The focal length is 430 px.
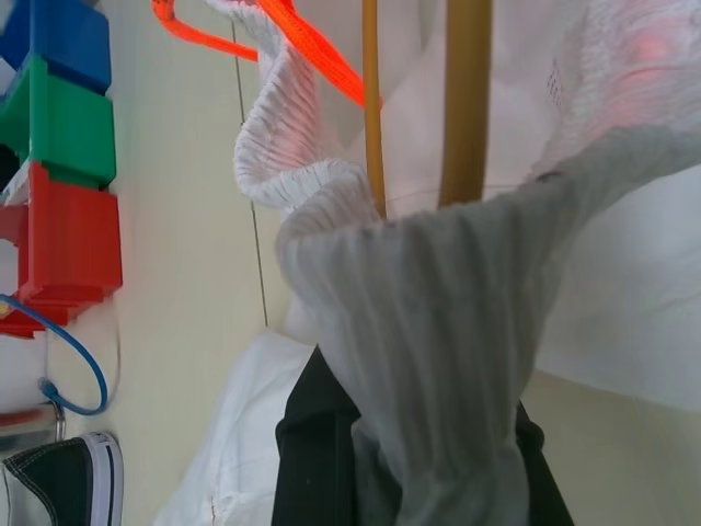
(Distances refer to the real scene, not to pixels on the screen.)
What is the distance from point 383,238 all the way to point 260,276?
227mm

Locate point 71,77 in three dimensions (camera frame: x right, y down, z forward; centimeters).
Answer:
(-31.4, -21.5, 48.2)

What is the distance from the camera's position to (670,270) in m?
0.15

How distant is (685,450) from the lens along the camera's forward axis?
13.7 cm

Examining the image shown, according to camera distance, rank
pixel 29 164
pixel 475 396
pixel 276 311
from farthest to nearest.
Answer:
pixel 29 164 > pixel 276 311 > pixel 475 396

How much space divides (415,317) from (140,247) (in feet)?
1.30

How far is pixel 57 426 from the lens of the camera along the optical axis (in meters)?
0.46

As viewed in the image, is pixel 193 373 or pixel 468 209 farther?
pixel 193 373

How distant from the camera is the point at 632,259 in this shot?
15.5 centimetres

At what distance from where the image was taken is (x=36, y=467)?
34.3 cm

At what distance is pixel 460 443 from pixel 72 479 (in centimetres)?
40.8

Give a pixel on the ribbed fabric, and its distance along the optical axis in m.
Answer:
[427, 329], 0.066 m

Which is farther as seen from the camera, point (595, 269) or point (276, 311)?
point (276, 311)

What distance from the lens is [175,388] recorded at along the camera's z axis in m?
0.33

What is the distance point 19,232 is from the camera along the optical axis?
48.5cm

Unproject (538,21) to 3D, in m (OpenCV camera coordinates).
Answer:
(0.068, -0.088, 0.152)

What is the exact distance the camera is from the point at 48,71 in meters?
0.47

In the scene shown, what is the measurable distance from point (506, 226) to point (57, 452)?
1.389 feet
